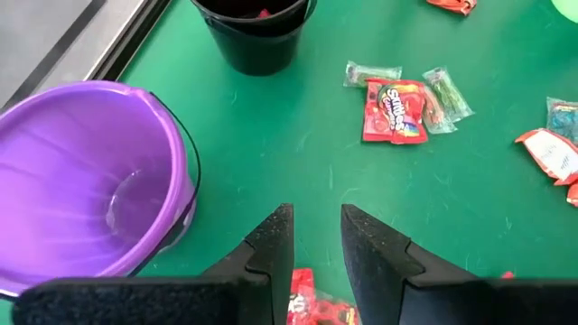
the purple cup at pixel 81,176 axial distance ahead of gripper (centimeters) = 19
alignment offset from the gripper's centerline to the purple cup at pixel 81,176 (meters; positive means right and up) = (-0.23, -0.06)
